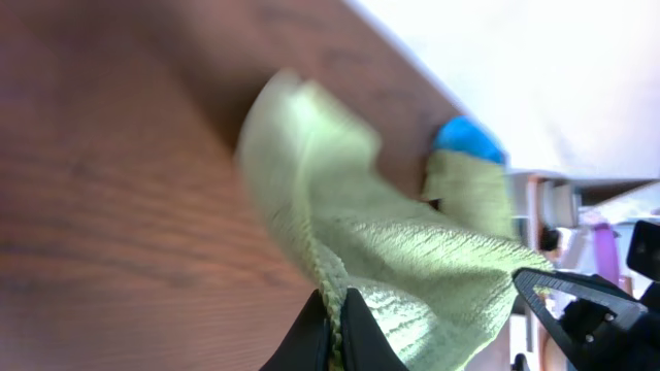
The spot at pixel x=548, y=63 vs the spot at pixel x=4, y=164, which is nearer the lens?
the spot at pixel x=4, y=164
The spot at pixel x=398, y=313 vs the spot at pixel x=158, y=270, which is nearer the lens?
the spot at pixel x=398, y=313
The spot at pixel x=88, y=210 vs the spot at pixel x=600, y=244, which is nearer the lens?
the spot at pixel x=88, y=210
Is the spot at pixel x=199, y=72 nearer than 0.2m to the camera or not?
nope
